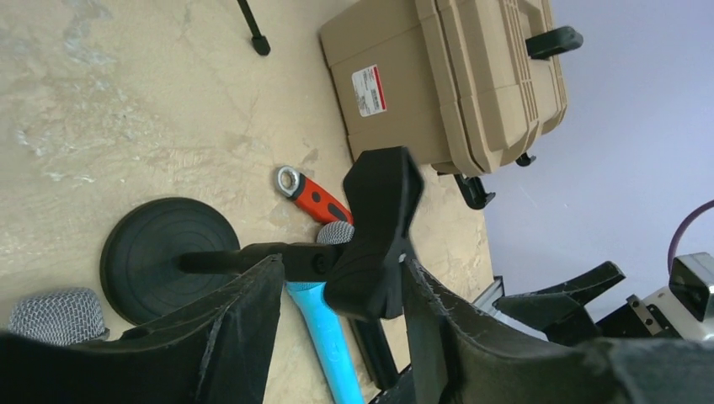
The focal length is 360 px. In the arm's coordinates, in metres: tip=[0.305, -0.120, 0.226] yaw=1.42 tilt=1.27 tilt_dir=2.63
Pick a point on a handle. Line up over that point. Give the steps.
Handle: at (338, 358)
Where the gripper would land: (154, 279)
Gap right in the image ~ 0.197 m
Gap up in the image ~ -0.075 m
Image right, in the arm's axes = (cos(yaw), sin(yaw)) = (cos(1.42), sin(1.42)) = (0.150, 0.989)
Image up, in the arm's axes = (-sin(yaw), cos(yaw)) = (-0.989, 0.150)
Move = gap right * image right + gap up * image up = 0.197 * (0.150, 0.989) + (-0.075) * (-0.989, 0.150) = (0.104, 0.184) m
New position = tip + move = (0.305, -0.120) + (0.104, 0.184) = (0.409, 0.064) m
Distance to move = sqrt(0.104**2 + 0.184**2) = 0.211 m
Already lined up (within 0.02 m)? 0.211 >= 0.02, so no
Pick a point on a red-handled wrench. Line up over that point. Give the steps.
Red-handled wrench: at (313, 199)
Where the gripper would land: (154, 279)
Gap right in the image ~ 0.158 m
Gap up in the image ~ 0.098 m
Image right, in the arm's axes = (cos(yaw), sin(yaw)) = (cos(1.42), sin(1.42)) = (0.150, 0.989)
Image up, in the arm's axes = (-sin(yaw), cos(yaw)) = (-0.989, 0.150)
Move = gap right * image right + gap up * image up = 0.158 * (0.150, 0.989) + 0.098 * (-0.989, 0.150) = (-0.073, 0.171) m
New position = tip + move = (0.305, -0.120) + (-0.073, 0.171) = (0.232, 0.051) m
Distance to move = sqrt((-0.073)**2 + 0.171**2) = 0.186 m
Already lined up (within 0.02 m)? 0.186 >= 0.02, so no
